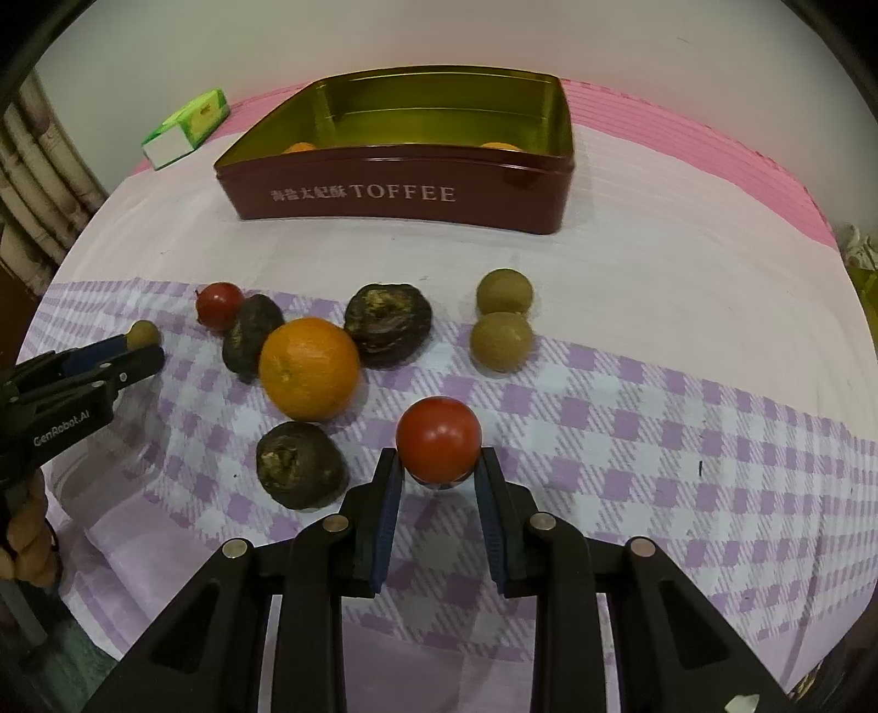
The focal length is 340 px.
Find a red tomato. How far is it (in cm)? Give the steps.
Position in the image: (437, 434)
Endpoints: (438, 396), (438, 483)
Size in pixels = 483 - 396 = 87 px
Actual size ≈ 2.9 cm
Depth = focal length · actual size / size in pixels = 340 · 2.9 / 87 = 11.3 cm
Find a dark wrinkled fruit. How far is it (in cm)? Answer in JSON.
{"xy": [300, 466], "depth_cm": 11.2}
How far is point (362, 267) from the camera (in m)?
0.174
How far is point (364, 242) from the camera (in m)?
0.182
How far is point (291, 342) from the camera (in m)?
0.115
